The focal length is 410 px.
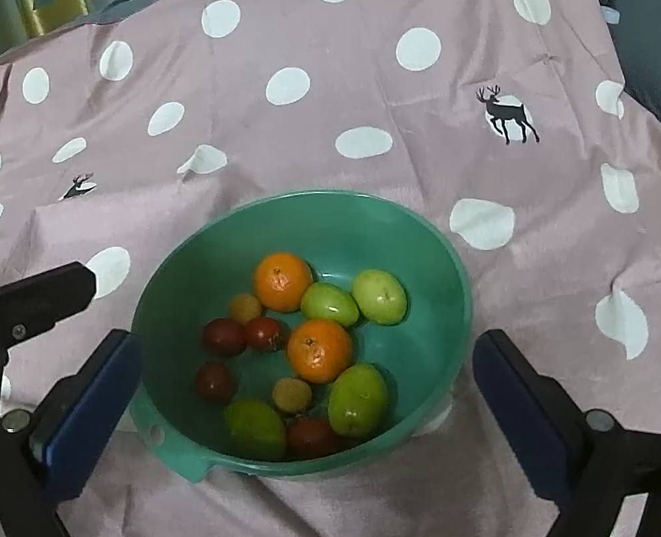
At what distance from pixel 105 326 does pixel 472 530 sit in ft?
1.091

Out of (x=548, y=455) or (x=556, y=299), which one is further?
(x=556, y=299)

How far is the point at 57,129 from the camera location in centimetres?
60.6

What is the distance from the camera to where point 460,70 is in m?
0.488

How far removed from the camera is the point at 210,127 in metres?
0.542

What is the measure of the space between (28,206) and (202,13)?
0.419 m

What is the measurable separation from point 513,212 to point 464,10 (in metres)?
0.321

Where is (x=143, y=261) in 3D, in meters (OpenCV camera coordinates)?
(-0.184, -0.003, 0.378)

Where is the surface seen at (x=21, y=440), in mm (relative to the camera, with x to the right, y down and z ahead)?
(-60, 37, 59)

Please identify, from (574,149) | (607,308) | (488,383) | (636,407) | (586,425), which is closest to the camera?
(586,425)

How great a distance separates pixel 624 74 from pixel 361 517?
628 mm

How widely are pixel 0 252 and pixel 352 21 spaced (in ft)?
1.933

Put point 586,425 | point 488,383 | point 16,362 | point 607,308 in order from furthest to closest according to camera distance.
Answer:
point 16,362
point 607,308
point 488,383
point 586,425

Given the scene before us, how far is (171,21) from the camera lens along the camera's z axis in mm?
560

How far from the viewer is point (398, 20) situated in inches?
20.41

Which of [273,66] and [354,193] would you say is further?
[273,66]

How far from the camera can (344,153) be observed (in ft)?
1.506

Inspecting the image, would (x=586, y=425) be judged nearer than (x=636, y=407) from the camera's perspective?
Yes

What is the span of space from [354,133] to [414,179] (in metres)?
0.122

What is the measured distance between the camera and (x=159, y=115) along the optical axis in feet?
1.909

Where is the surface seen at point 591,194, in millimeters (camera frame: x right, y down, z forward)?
(274, -68, 362)

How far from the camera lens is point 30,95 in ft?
1.883

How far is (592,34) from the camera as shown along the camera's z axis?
429mm
